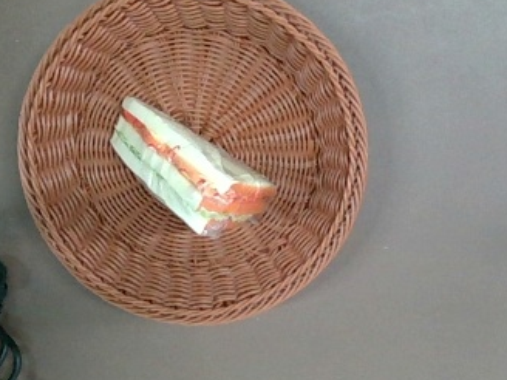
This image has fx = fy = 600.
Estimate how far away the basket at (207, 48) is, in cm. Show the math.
Physical span ≈ 29.0 cm
Opposite edges: (19, 149), (365, 149)
Span in the image = 365 - 19 = 346 px
Distance from the camera = focal length * physical span / span in the image = 600 * 29.0 / 346 = 50.3 cm
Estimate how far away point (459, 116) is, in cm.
54.4
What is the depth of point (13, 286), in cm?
58.9
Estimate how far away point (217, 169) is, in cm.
44.0
